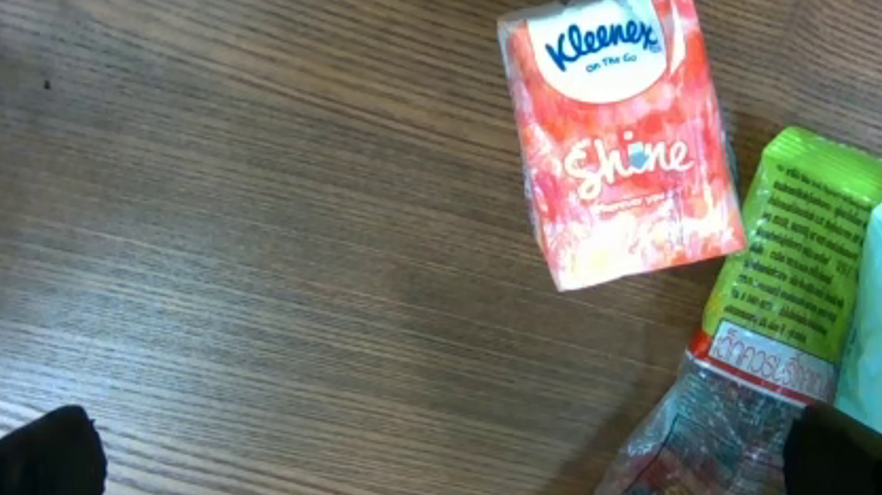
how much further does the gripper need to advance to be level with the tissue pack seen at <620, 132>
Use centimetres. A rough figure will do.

10

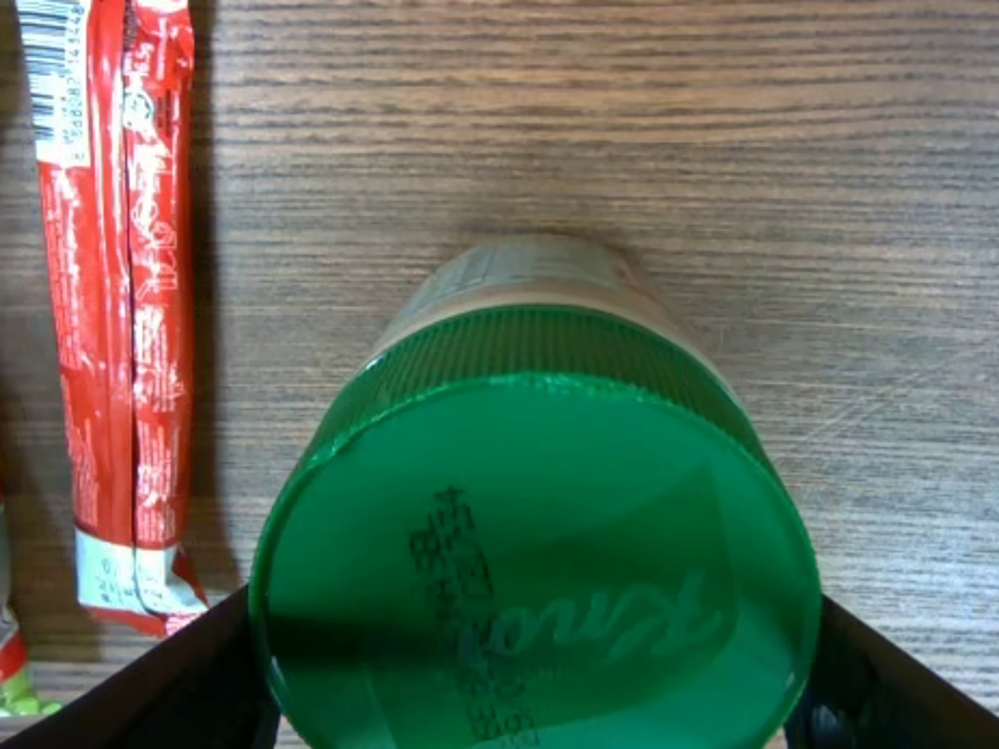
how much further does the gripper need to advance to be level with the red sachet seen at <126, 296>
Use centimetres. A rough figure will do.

6

